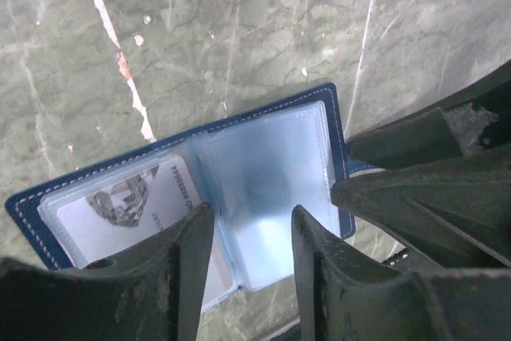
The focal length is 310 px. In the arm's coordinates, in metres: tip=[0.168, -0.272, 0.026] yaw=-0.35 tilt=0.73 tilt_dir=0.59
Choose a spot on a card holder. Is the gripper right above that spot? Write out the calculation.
Card holder: at (260, 163)
Spot straight below the gripper: (241, 198)
Offset right in the picture ≈ 0.010 m
Offset up in the picture ≈ 0.019 m
Picture right, in the arm's axes = (cos(yaw), sin(yaw)) = (cos(-0.35), sin(-0.35)) = (0.939, -0.343)
Picture up, in the arm's axes = (-sin(yaw), cos(yaw)) = (0.343, 0.939)
Move = offset right · picture right + offset up · picture up = 0.010 · (0.939, -0.343) + 0.019 · (0.343, 0.939) = (0.016, 0.014) m
New position = tip + move = (0.168, -0.272) + (0.016, 0.014) = (0.184, -0.258) m
Distance to move = √(0.016² + 0.014²) = 0.021 m
Lined up (within 0.02 m)? 0.021 ≥ 0.02, so no
